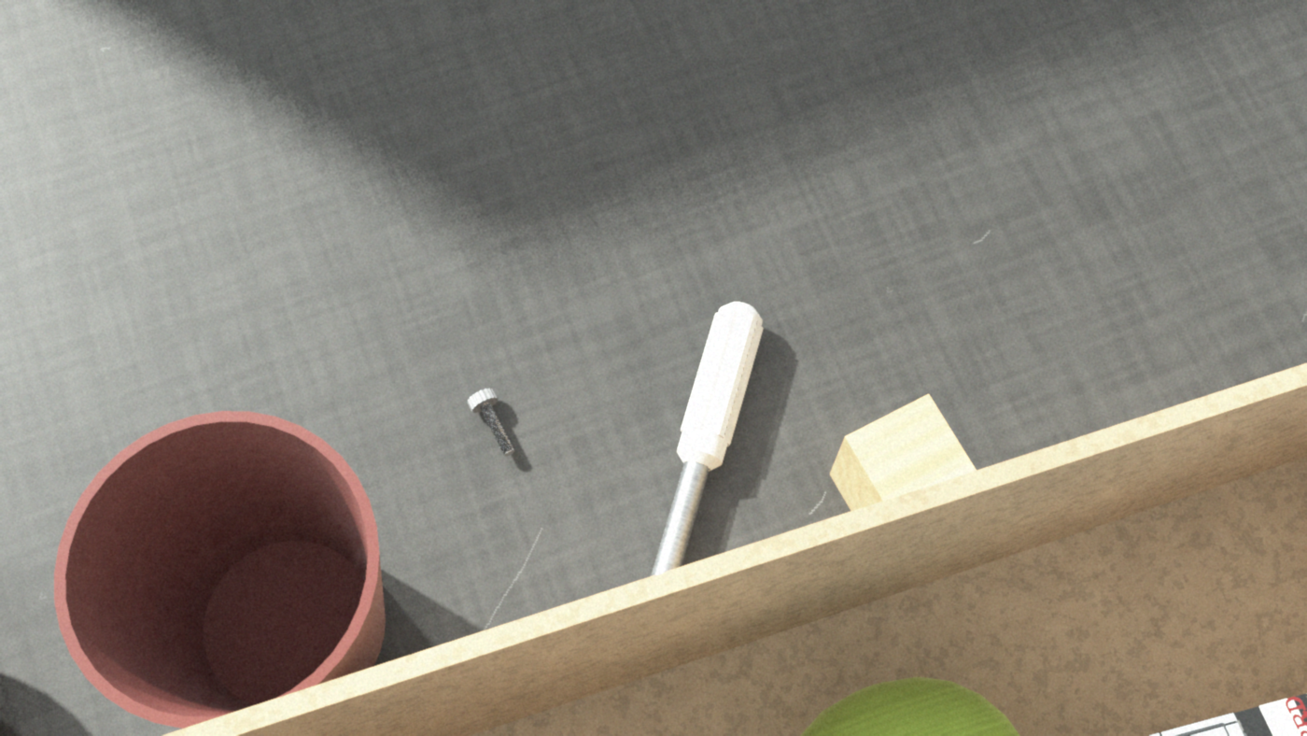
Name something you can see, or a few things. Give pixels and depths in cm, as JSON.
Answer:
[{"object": "cup", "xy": [219, 570], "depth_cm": 47.1}, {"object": "block", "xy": [898, 456], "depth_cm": 45.1}]

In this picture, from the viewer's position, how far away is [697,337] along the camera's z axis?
50.8cm

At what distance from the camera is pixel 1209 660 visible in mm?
467

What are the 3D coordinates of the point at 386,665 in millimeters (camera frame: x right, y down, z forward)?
(-63, 70, 350)

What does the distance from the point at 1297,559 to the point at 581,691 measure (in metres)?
0.234

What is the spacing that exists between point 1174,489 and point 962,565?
0.230 feet

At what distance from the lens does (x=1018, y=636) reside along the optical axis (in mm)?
470

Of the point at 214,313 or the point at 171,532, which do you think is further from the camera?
the point at 214,313

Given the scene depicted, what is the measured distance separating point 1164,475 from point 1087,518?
0.034 m

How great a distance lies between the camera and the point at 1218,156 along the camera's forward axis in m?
0.533

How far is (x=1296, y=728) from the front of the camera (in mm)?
375

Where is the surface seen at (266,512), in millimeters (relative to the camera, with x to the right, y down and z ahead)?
(-119, 44, 458)

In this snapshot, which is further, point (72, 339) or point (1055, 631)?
point (72, 339)

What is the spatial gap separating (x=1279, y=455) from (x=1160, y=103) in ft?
0.472

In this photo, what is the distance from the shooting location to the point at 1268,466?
48.3 cm

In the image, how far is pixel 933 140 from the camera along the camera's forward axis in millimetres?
535

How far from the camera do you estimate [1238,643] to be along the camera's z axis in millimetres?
469
